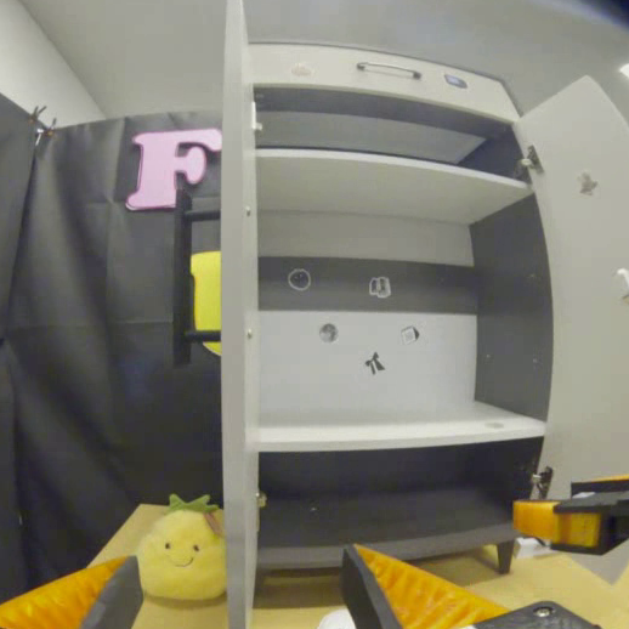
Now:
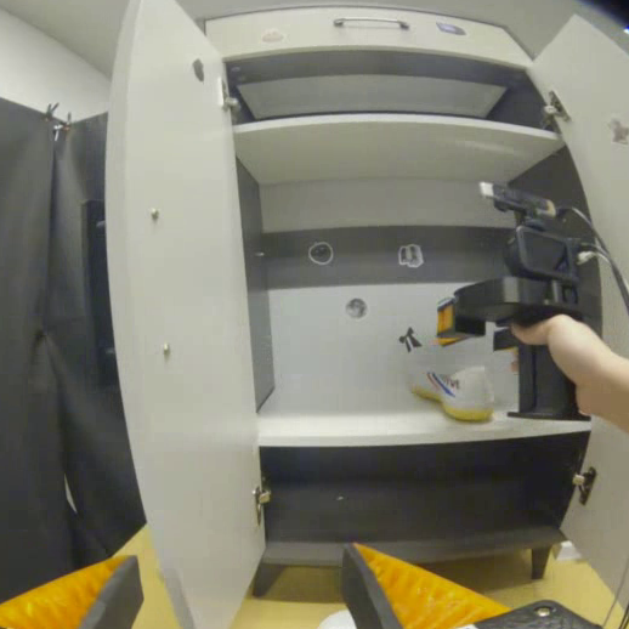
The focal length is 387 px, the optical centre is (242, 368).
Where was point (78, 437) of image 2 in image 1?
[31, 450]
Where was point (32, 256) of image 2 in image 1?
[0, 258]
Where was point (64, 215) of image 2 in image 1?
[38, 220]
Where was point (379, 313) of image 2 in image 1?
[348, 338]
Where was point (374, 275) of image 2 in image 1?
[346, 302]
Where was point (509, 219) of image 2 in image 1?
[467, 258]
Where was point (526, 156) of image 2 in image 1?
[493, 202]
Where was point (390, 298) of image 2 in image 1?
[359, 324]
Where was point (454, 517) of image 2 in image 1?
[424, 519]
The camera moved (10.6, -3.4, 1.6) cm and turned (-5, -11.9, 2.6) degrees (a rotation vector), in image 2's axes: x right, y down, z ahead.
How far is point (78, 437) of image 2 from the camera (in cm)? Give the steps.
In image 1: (31, 450)
Lens distortion: too large to triangulate
Estimated depth ≈ 98.6 cm
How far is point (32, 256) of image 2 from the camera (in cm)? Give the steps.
In image 1: (0, 258)
Lens distortion: too large to triangulate
Estimated depth ≈ 90.1 cm
